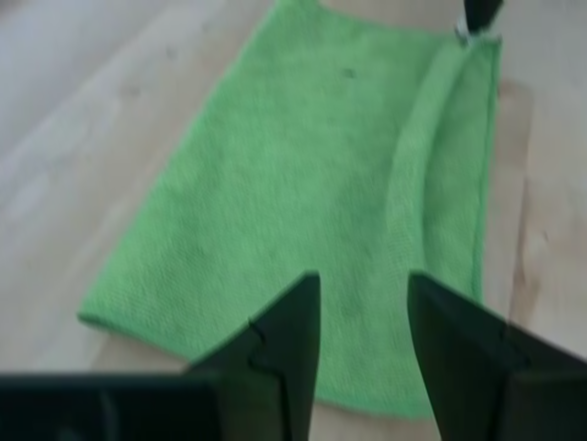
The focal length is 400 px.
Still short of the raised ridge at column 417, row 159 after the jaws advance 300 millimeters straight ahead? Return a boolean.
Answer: false
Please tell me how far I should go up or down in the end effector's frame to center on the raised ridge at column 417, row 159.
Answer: 9 millimeters up
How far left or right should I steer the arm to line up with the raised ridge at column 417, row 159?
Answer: 44 millimeters right
